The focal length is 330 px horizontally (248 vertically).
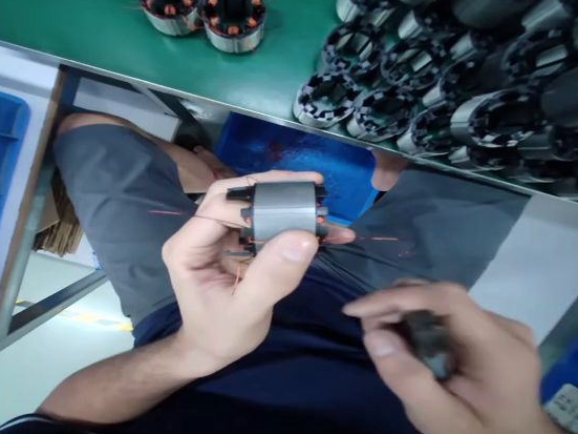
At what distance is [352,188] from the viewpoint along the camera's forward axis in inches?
43.57

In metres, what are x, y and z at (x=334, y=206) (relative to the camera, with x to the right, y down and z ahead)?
(0.139, -0.041, 1.103)

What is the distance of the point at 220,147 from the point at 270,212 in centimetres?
81.1

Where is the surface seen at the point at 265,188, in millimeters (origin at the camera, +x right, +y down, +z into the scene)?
(-11, -16, 146)

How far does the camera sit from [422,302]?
15.7cm

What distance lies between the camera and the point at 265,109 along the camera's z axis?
0.319m

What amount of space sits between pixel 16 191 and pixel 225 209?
411 millimetres

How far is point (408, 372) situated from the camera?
6.20 inches

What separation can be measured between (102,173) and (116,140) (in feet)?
0.189

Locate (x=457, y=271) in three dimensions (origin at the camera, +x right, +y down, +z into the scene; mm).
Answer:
(200, 90, 423)

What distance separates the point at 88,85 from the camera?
0.857 metres

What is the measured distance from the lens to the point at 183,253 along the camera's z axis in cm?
16.8

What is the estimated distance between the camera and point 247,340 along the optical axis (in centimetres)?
16.1

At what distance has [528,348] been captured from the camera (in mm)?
164

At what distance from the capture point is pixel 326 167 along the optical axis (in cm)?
110.3
